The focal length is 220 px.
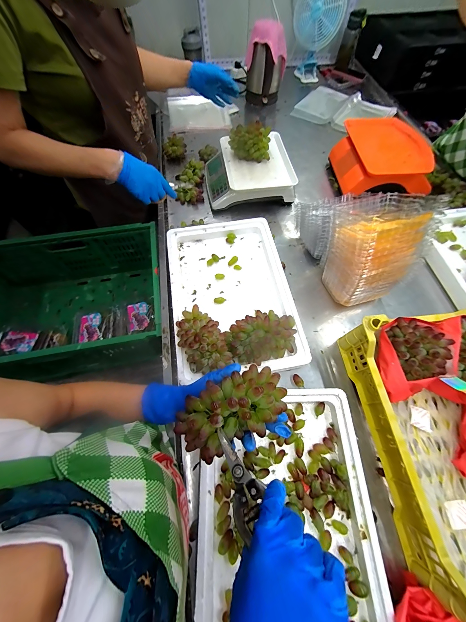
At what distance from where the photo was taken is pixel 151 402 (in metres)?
0.335

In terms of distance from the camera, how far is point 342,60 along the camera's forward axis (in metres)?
1.102

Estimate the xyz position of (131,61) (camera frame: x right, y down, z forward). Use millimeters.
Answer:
(-236, -581, 524)

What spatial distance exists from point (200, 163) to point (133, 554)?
35.61 inches

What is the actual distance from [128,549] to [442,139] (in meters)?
1.359

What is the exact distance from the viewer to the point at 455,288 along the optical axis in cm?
61.6

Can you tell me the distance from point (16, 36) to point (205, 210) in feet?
1.543

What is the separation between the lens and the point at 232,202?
0.715m

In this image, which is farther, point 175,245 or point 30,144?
point 175,245

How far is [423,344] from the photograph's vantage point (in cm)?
42.8

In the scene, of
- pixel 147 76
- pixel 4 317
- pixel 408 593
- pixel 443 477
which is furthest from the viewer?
pixel 4 317

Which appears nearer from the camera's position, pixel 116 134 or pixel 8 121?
pixel 8 121

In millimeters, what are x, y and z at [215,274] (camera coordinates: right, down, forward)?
(-49, -102, 625)

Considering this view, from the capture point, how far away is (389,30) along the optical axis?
3.650 ft

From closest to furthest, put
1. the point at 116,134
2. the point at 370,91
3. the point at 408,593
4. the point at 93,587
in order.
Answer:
the point at 93,587 → the point at 408,593 → the point at 116,134 → the point at 370,91

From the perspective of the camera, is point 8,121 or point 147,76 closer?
point 8,121

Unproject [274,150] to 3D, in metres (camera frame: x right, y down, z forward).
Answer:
(0.136, -0.525, 0.737)

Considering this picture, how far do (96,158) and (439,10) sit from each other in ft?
5.815

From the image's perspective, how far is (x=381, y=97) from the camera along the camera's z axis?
1061 mm

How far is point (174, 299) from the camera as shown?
21.87 inches

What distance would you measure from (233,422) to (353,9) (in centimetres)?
174.8

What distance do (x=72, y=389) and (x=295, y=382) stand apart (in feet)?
1.392

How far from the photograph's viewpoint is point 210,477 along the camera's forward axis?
1.344 ft
